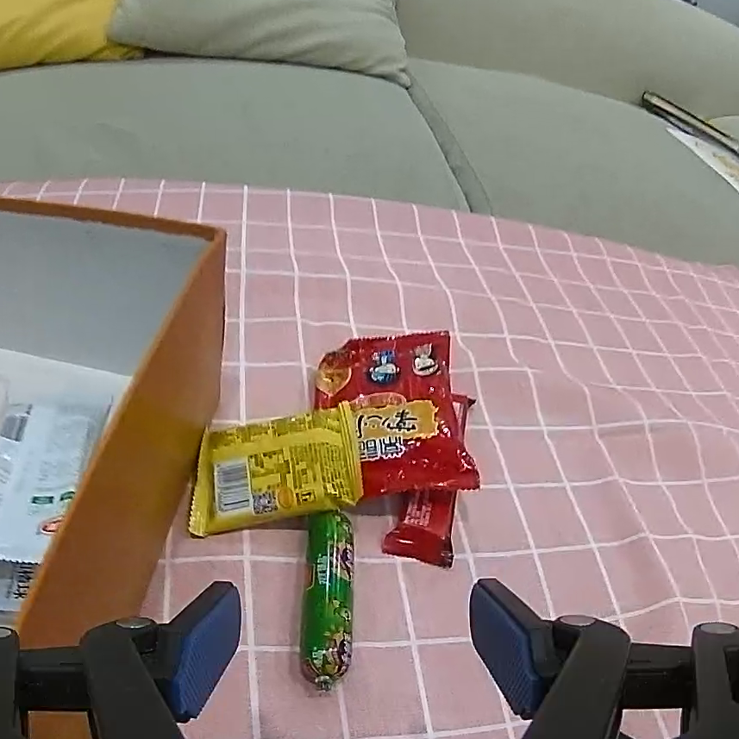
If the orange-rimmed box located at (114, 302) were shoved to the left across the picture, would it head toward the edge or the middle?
the edge
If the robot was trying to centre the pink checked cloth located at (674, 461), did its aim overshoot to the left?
yes
